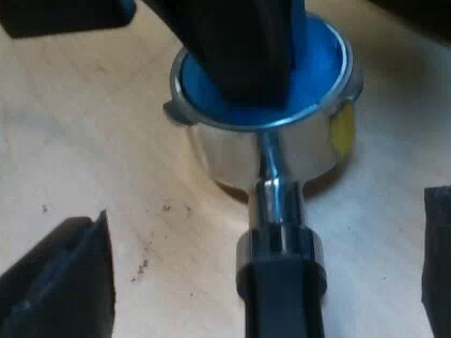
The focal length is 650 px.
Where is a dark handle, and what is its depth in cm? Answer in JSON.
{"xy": [281, 289], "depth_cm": 17.6}
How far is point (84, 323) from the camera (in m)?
0.10
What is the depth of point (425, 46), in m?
0.28
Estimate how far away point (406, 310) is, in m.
0.20
